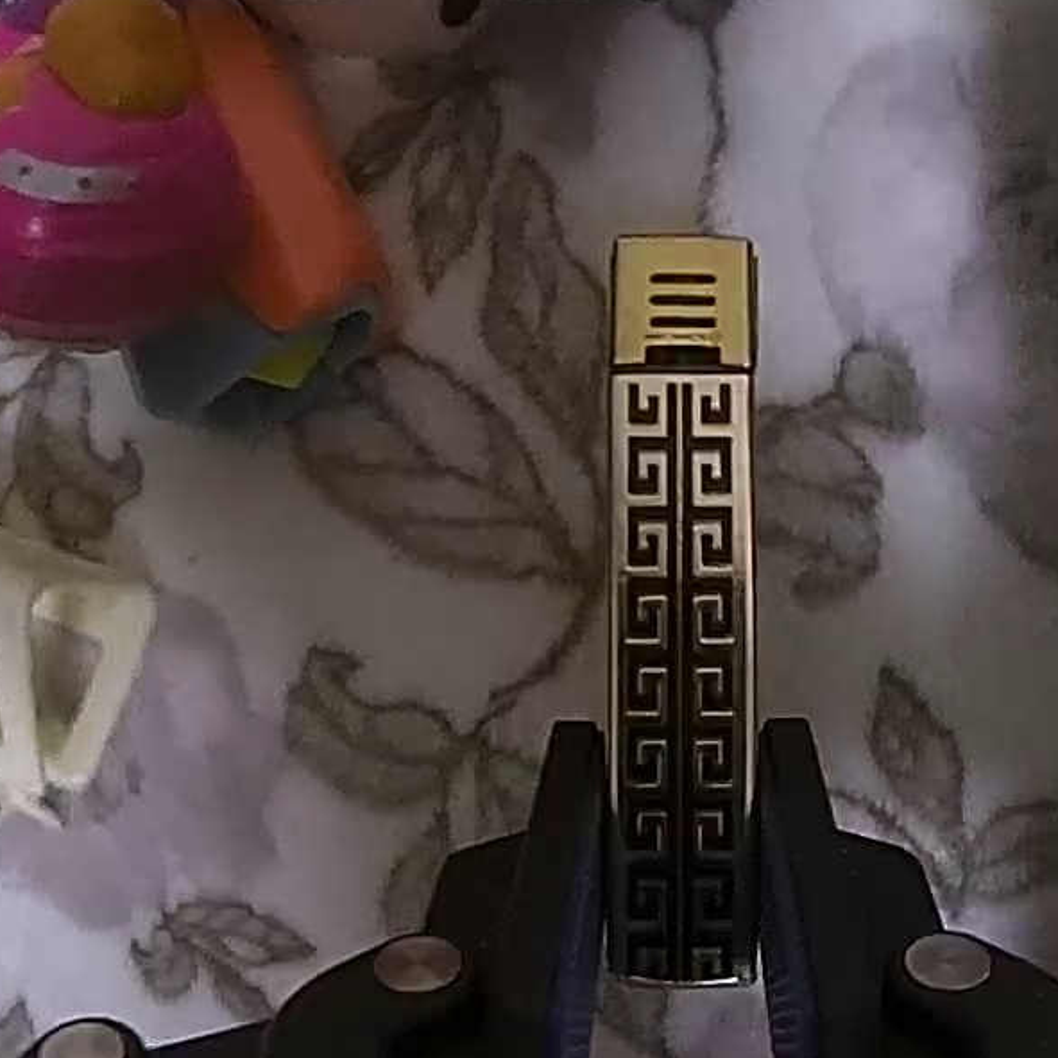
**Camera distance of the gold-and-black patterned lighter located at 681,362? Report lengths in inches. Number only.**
4.5

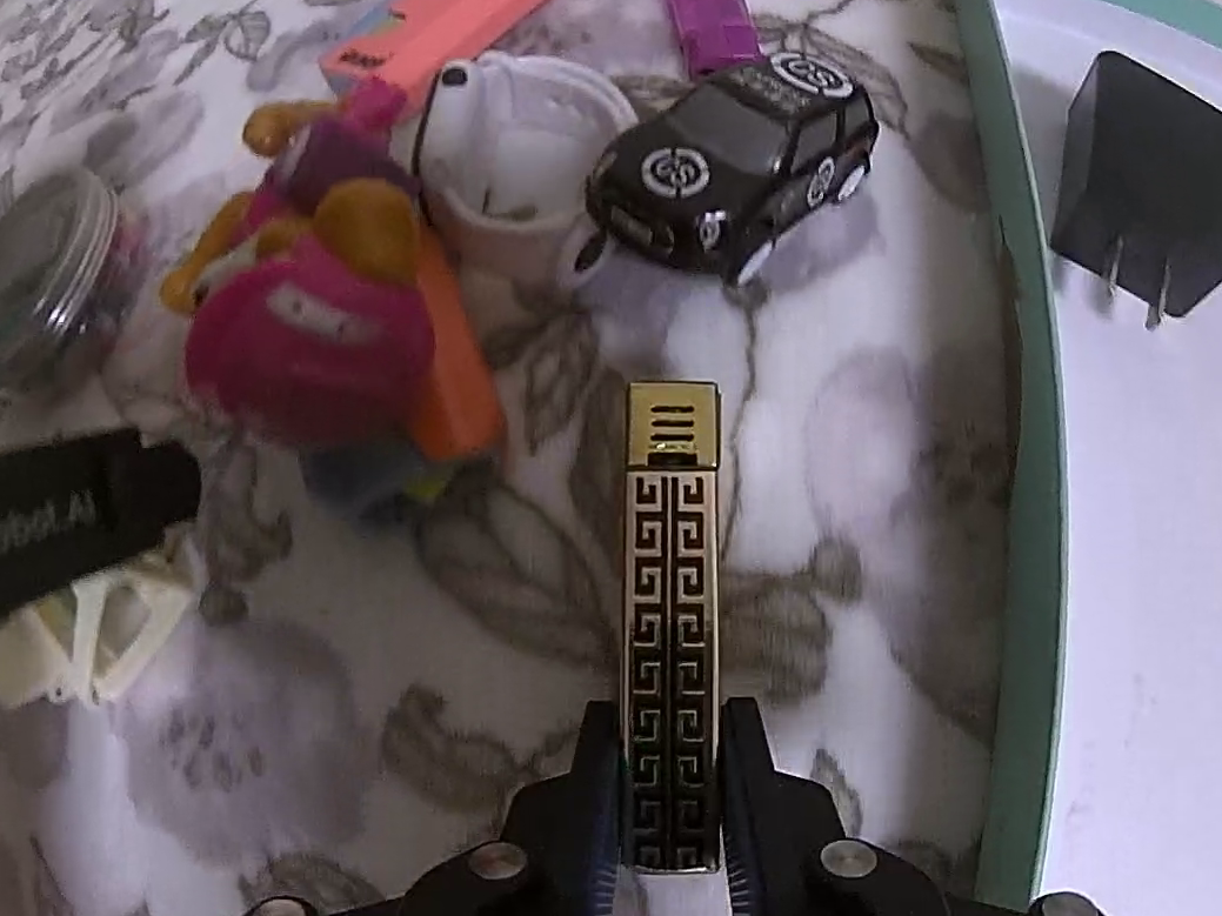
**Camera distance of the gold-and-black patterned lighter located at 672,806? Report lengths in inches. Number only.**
4.3

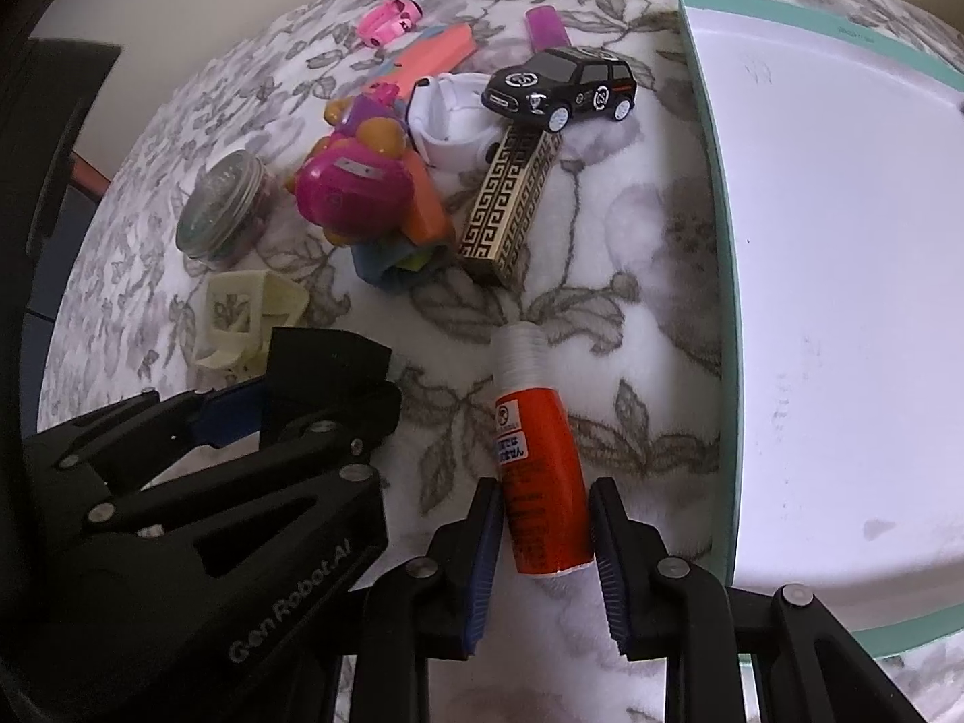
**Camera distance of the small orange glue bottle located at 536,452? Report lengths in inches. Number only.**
4.3

